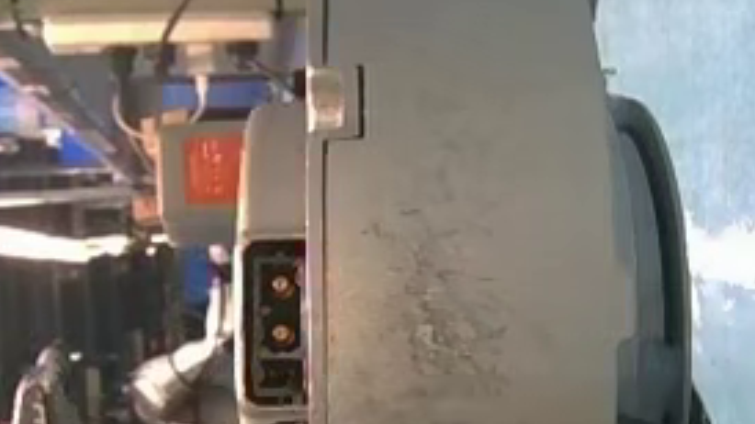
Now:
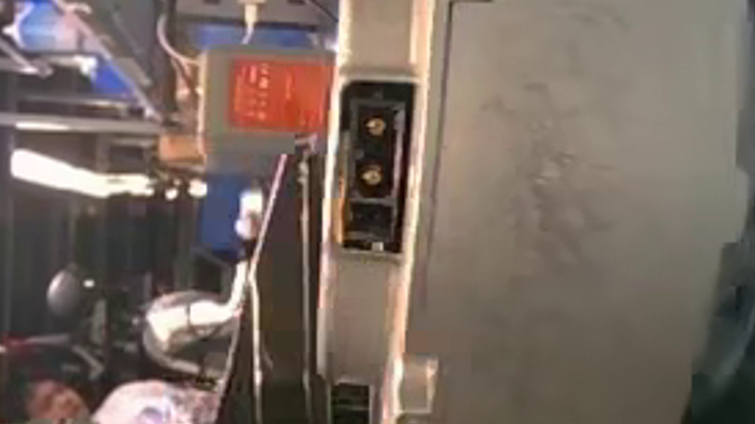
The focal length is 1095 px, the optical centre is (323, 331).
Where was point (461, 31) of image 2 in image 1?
moved
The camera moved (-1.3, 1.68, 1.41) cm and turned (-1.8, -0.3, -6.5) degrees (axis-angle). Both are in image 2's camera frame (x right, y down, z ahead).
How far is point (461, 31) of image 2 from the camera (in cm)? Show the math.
Match in image 1: it moved, so can't triangulate
Depth ≈ 8.1 cm
